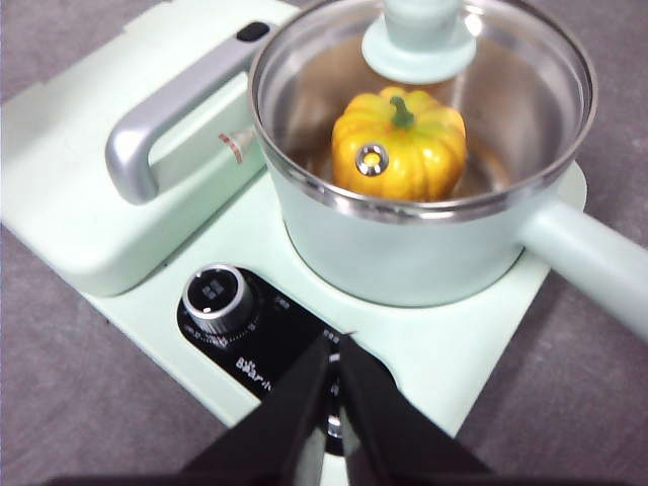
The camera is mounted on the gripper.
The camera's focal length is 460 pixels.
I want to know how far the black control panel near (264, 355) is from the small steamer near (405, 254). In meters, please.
0.095 m

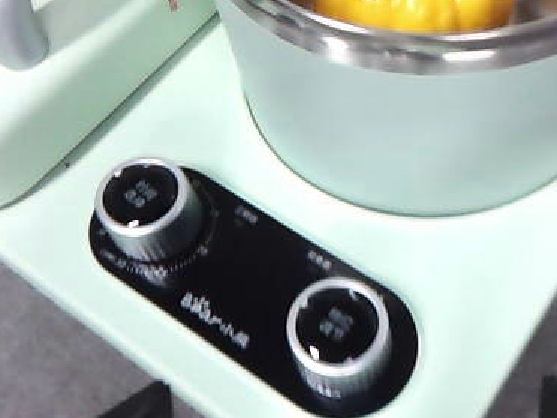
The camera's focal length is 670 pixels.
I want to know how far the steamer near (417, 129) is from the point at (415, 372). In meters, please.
0.081 m

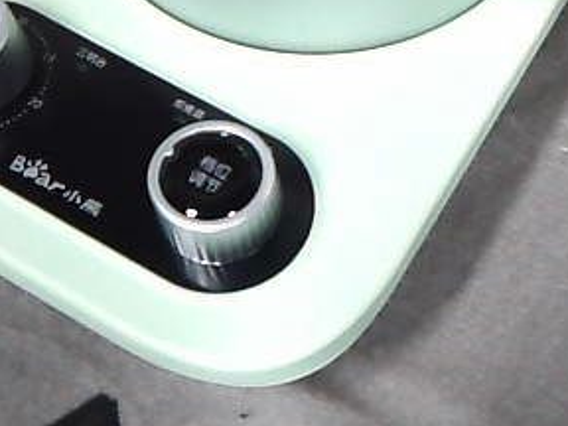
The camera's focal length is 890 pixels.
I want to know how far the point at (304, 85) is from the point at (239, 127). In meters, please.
0.036 m

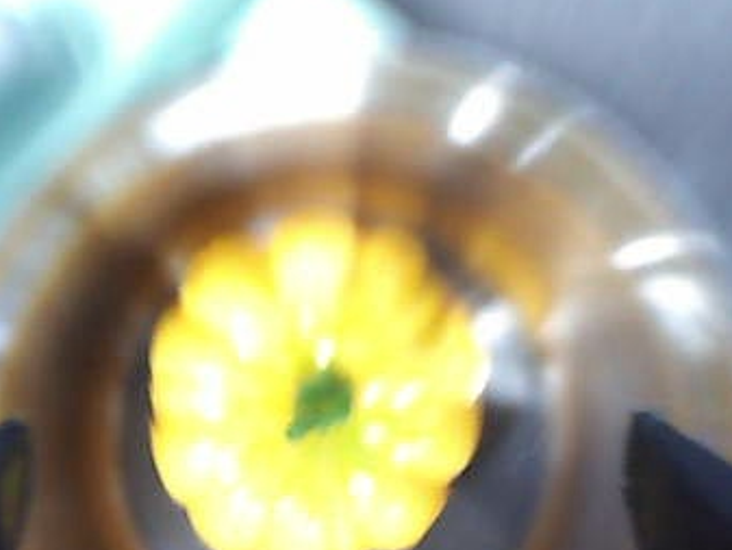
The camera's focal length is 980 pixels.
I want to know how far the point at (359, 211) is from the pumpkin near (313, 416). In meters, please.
0.046 m

